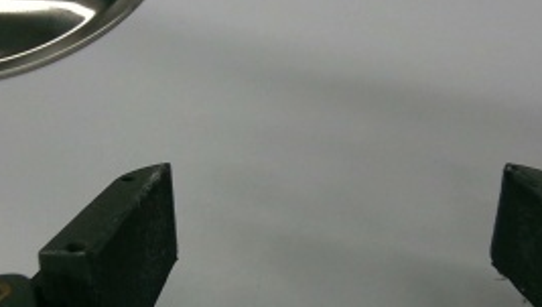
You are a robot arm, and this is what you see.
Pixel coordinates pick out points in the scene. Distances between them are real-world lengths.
Going straight from pixel (179, 299) to pixel (120, 212) covers six centimetres.
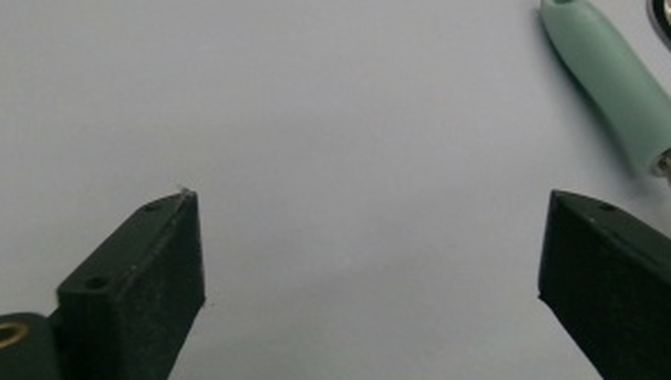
Going straight from pixel (305, 7) to pixel (458, 142) covers ten centimetres.
